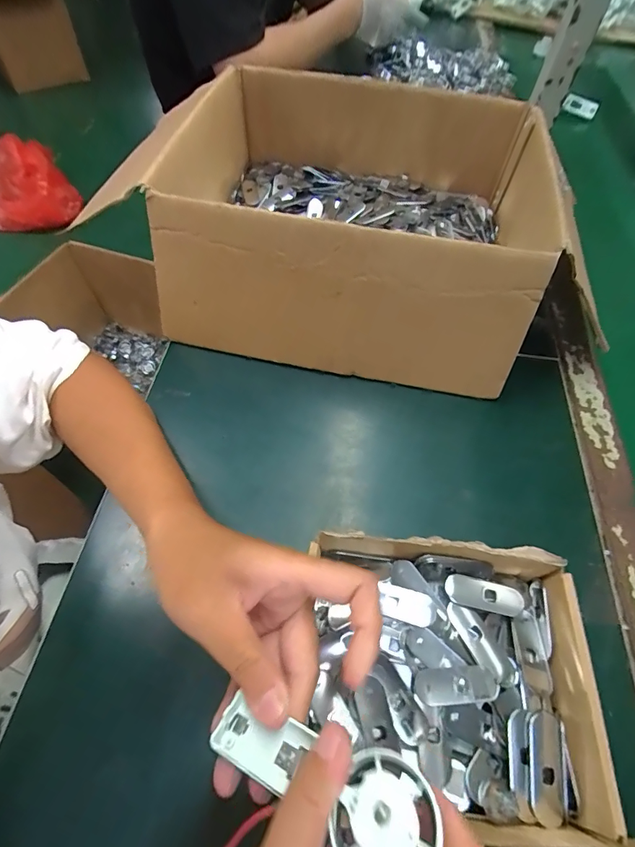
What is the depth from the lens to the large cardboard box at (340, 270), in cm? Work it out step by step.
Edge pixels: (70, 226), (597, 314)
Real size parallel to the image plane ≈ 59.7 cm
Apparent size = √((597 - 70)² + (314 - 226)²) = 534 px
Focal length ≈ 410 px
Distance = focal length × real size / apparent size = 410 × 59.7 / 534 = 45.8 cm
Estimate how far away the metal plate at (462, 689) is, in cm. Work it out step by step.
Edge pixels: (413, 690), (498, 683)
Real size parallel to the image plane ≈ 5.1 cm
Apparent size = √((498 - 413)² + (690 - 683)²) = 85 px
Distance = focal length × real size / apparent size = 410 × 5.1 / 85 = 24.6 cm
